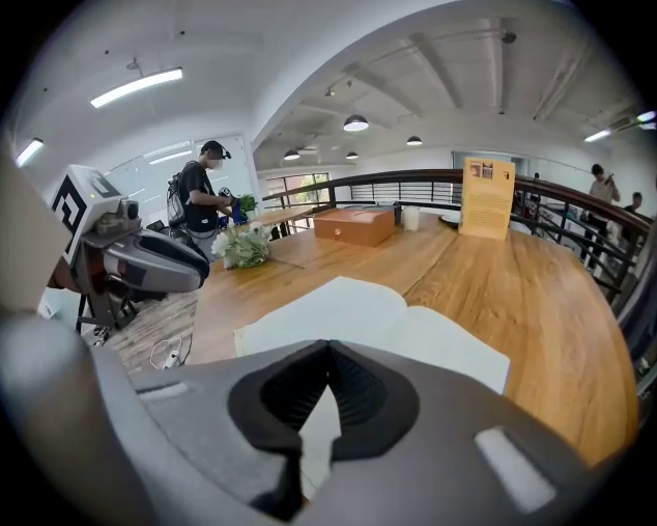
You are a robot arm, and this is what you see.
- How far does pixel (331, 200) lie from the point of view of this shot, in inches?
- The distance between the lens and pixel (331, 200) is 63.3 inches.
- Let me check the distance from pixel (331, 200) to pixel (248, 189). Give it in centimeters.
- Pixel (331, 200) and pixel (248, 189) sit about 210.9 centimeters from each other.
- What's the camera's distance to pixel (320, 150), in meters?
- The z-distance from the camera to pixel (320, 150) is 4.958 meters.
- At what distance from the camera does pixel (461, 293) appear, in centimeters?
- Relative to the camera, pixel (461, 293) sits at a depth of 20.4 centimeters.
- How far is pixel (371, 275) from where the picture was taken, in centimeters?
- Pixel (371, 275) is at a depth of 29.4 centimeters.
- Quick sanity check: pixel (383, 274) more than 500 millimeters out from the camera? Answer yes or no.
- no
